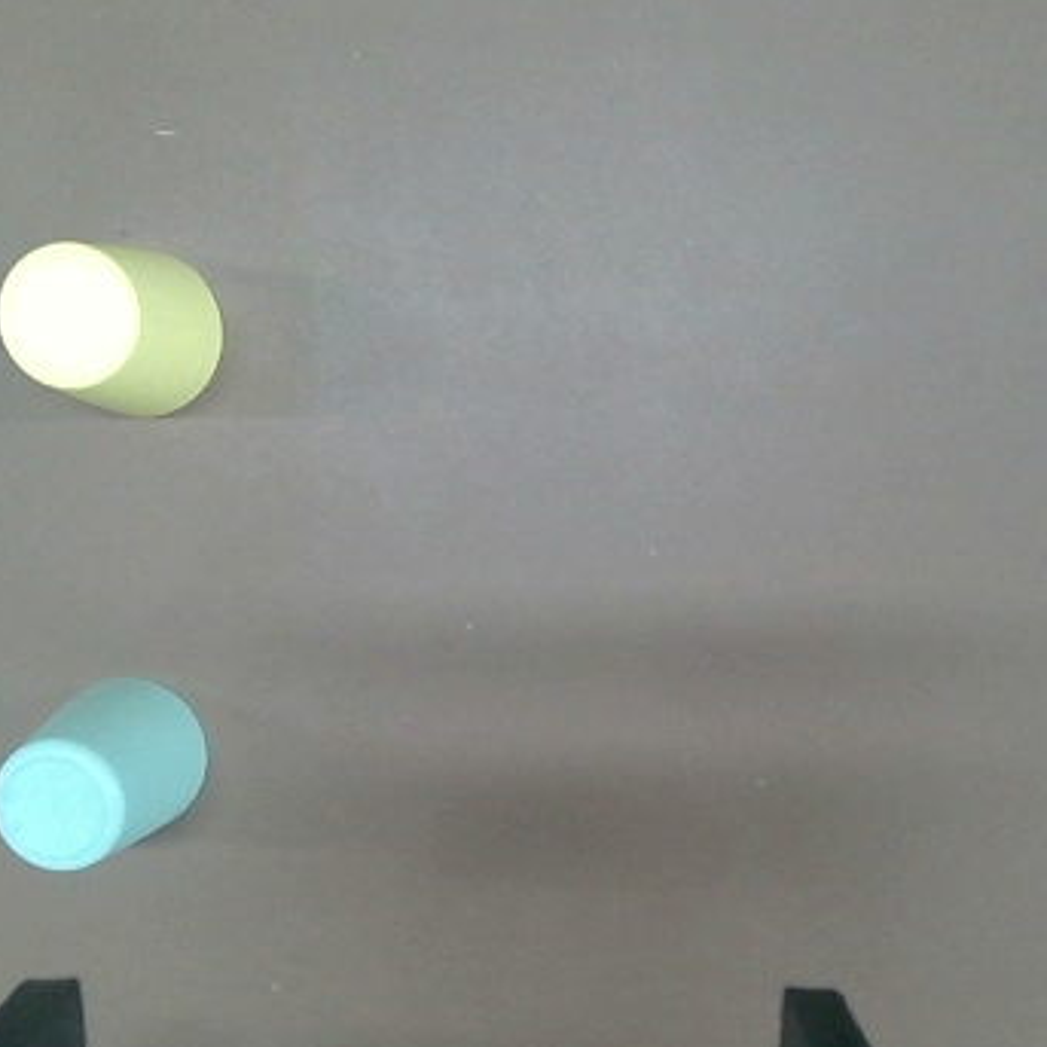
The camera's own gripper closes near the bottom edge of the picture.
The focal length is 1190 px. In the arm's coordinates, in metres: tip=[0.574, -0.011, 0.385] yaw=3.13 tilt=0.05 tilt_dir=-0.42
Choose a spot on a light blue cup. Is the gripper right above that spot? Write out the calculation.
Light blue cup: pixel (111, 764)
Going straight down, the gripper lands at: (534, 634)
Error right in the picture ≈ -0.171 m
Error up in the picture ≈ -0.042 m
Picture right, in the arm's axes = (cos(yaw), sin(yaw)) = (cos(3.13), sin(3.13)) = (-1.000, 0.012)
Picture up, in the arm's axes = (-sin(yaw), cos(yaw)) = (-0.012, -1.000)
Move = error right × picture right + error up × picture up = -0.171 × (-1.000, 0.012) + (-0.042) × (-0.012, -1.000) = (0.172, 0.040) m
New position = tip + move = (0.574, -0.011) + (0.172, 0.040) = (0.746, 0.029) m
Distance to move = √(0.172² + 0.040²) = 0.177 m
Lined up (within 0.02 m)? 0.177 ≥ 0.02, so no
